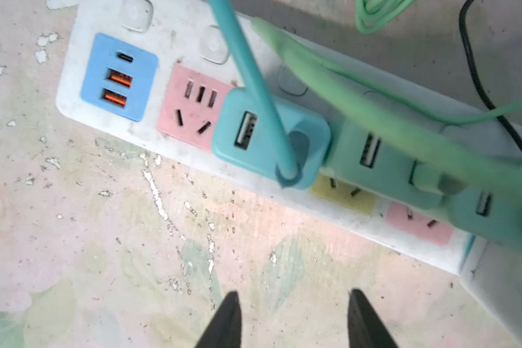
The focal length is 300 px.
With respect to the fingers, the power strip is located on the left.
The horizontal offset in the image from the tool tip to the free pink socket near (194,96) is 47 mm left.
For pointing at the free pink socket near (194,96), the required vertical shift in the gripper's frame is up.
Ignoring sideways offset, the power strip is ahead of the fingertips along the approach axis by 93 mm.
